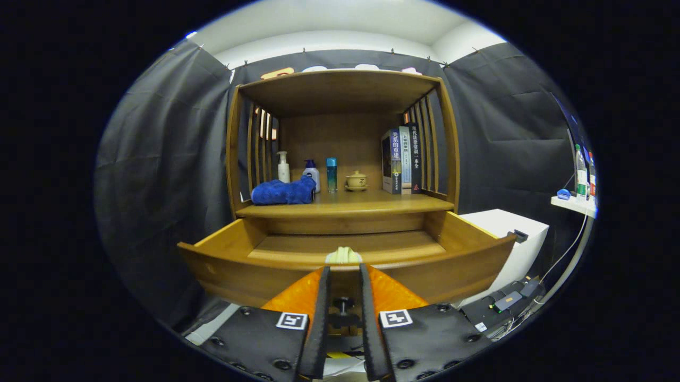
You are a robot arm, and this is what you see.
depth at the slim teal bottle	66cm
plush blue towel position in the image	(283,192)
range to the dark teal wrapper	not in view
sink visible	false
